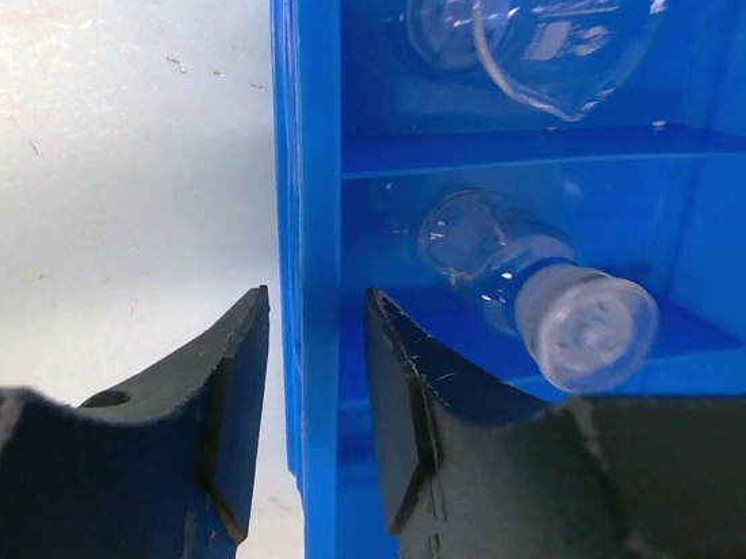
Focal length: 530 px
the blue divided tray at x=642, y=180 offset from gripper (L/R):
15.4 cm to the right.
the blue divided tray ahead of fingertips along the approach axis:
9.6 cm.
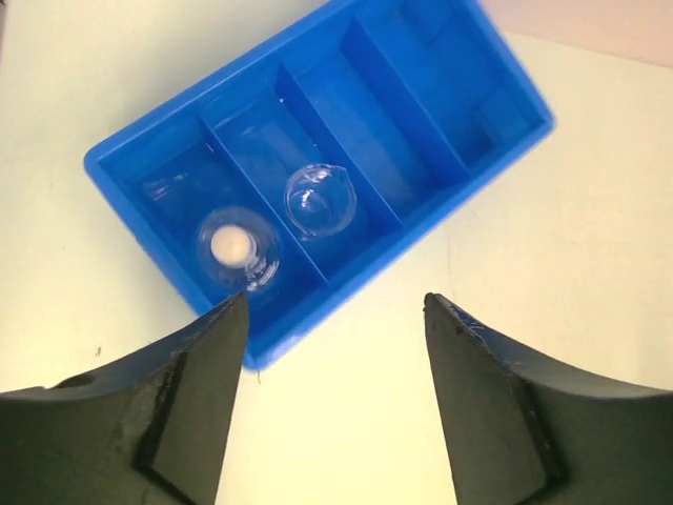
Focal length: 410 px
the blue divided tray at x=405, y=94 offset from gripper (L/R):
6.3 cm to the right.
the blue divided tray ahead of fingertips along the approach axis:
27.3 cm.
